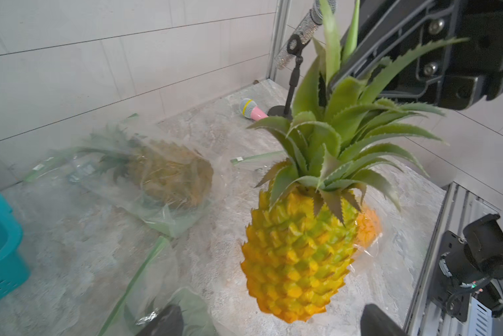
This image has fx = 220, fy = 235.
Q1. Point to any fruit, then give the depth in centimetres.
A1. (x=302, y=252), 16.4cm

